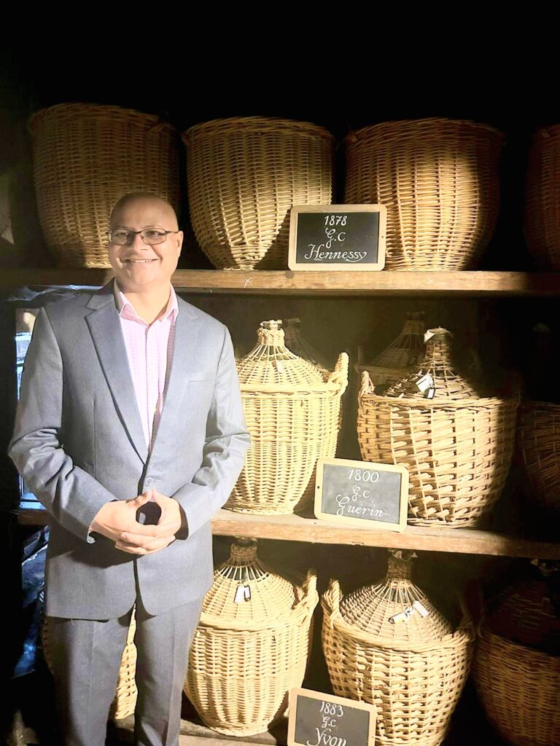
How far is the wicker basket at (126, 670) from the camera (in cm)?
152.3
